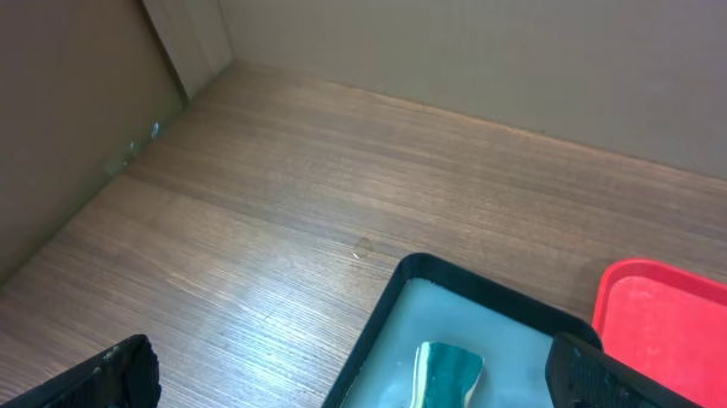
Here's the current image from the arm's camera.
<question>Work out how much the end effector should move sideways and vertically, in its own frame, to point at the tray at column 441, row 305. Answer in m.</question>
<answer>The gripper should go 0.090 meters to the right and 0.182 meters down.</answer>
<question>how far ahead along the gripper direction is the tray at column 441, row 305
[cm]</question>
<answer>24.6 centimeters.</answer>
